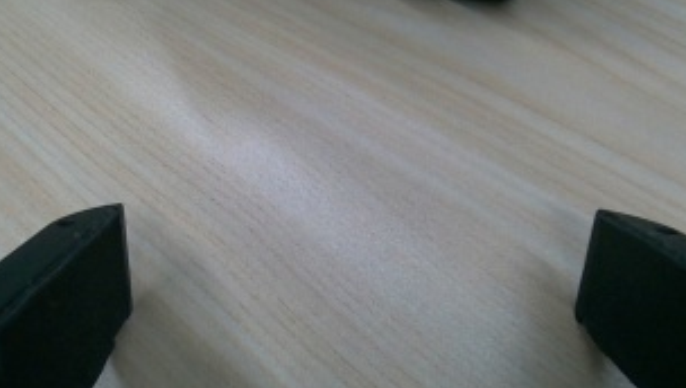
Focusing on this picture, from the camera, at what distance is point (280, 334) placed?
0.323ft

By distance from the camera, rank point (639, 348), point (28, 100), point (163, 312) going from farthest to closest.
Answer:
point (28, 100) → point (163, 312) → point (639, 348)

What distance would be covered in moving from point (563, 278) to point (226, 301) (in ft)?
0.233

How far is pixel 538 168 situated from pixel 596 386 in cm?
4.8

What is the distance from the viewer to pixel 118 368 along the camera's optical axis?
9.3 centimetres

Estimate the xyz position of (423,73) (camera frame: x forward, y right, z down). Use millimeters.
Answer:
(131, 21, -32)

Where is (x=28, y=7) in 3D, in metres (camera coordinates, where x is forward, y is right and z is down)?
(0.135, -0.092, -0.054)

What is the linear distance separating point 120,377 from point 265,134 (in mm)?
62

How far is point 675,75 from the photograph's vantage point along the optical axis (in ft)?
0.444

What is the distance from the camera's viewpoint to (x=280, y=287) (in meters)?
0.103

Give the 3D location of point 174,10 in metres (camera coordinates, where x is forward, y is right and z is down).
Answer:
(0.137, -0.048, -0.053)

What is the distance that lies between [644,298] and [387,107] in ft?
0.229

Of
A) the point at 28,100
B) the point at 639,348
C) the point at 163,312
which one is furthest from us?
the point at 28,100

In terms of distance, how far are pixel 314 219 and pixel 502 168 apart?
4.6 cm

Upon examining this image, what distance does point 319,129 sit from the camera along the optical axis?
0.397ft

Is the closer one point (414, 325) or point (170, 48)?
point (414, 325)

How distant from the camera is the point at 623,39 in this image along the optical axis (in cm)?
14.0

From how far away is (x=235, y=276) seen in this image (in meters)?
0.103

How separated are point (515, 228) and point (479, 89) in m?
0.039

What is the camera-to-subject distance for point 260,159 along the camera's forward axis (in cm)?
11.6

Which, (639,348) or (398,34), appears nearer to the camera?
(639,348)

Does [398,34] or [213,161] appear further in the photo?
[398,34]

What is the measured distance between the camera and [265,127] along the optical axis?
12.0 centimetres
